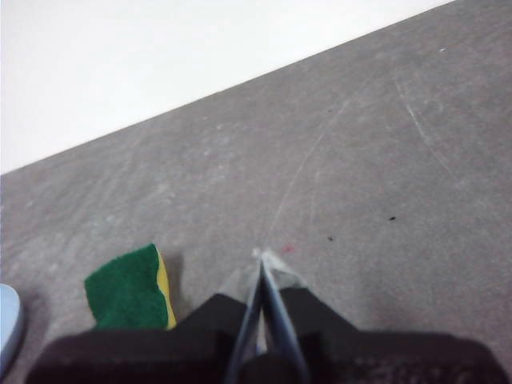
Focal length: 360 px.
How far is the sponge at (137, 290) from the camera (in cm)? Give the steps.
Physical size ≈ 6.5 cm
Edge pixels: (88, 301), (168, 284)
Apparent size = √((168 − 88)² + (301 − 284)²) = 82 px
Depth = focal length × physical size ÷ apparent size = 360 × 6.5 ÷ 82 = 28.5 cm
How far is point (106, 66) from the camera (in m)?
0.696
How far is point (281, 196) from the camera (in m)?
0.372
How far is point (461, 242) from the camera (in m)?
0.252
